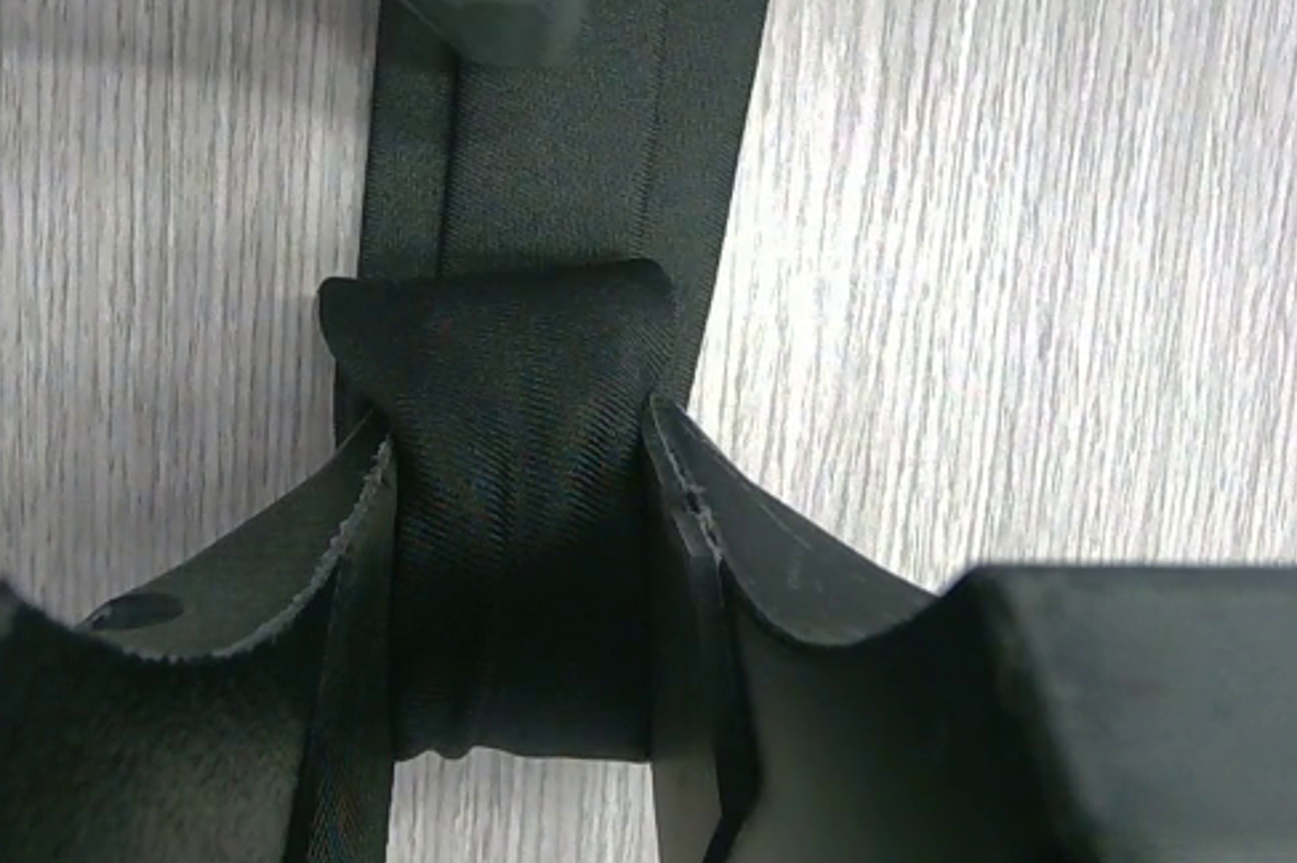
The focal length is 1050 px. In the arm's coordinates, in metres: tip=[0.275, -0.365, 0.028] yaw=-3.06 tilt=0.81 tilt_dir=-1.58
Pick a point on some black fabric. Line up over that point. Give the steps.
Black fabric: pixel (512, 384)
Spot straight below the gripper: (535, 413)
Offset right in the image ≈ -0.004 m
Offset up in the image ≈ 0.005 m
Image right, in the arm's axes = (cos(yaw), sin(yaw)) = (cos(-3.06), sin(-3.06)) = (-0.997, -0.082)
Image up, in the arm's axes = (-sin(yaw), cos(yaw)) = (0.082, -0.997)
Move = offset right * image right + offset up * image up = -0.004 * (-0.997, -0.082) + 0.005 * (0.082, -0.997) = (0.004, -0.005) m
New position = tip + move = (0.275, -0.365) + (0.004, -0.005) = (0.279, -0.370) m
Distance to move = sqrt(0.004^2 + (-0.005)^2) = 0.006 m
Lined up before moving (within 0.02 m)? 0.006 < 0.02, so yes
